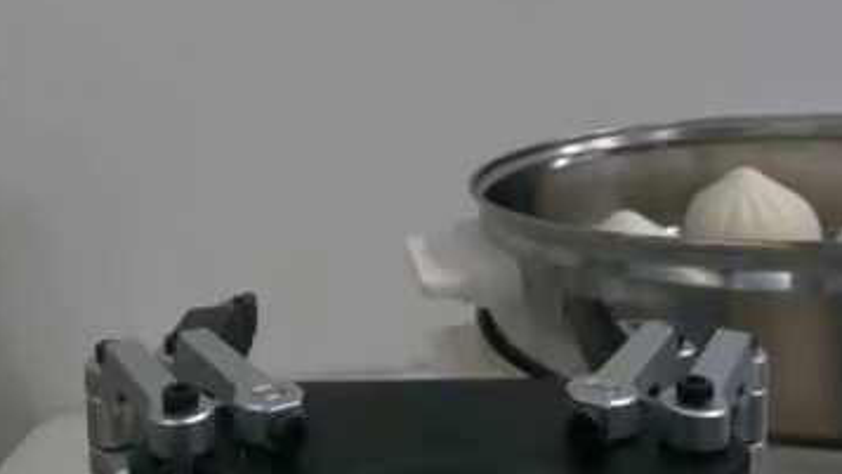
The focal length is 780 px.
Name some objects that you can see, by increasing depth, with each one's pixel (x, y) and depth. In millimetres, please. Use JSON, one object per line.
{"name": "white steamed bun", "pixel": [623, 220], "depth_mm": 377}
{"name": "white steamed bun", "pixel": [746, 203], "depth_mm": 414}

